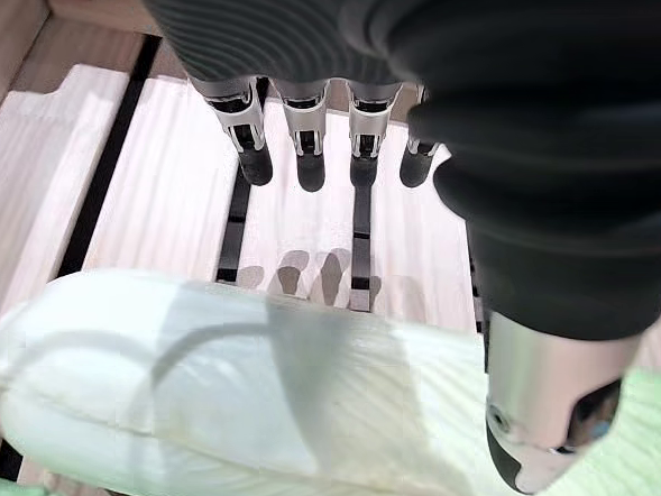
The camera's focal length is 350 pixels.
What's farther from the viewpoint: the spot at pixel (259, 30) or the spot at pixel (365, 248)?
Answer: The spot at pixel (365, 248)
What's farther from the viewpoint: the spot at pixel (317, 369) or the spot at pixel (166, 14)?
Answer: The spot at pixel (317, 369)
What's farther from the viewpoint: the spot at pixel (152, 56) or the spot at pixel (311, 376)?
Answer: The spot at pixel (152, 56)
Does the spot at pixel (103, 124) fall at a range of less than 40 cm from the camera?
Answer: Yes
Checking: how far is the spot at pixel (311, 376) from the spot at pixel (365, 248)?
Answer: About 11.9 cm
